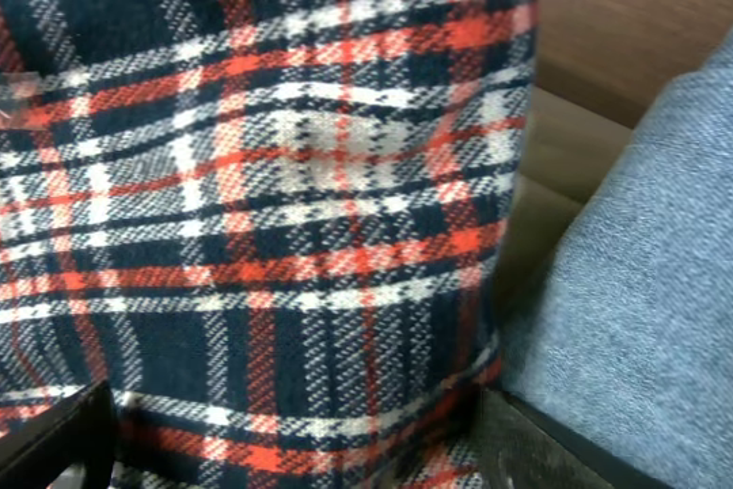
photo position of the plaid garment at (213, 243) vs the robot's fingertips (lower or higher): higher
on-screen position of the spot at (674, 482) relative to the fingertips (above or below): below
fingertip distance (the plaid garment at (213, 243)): 0.040 m
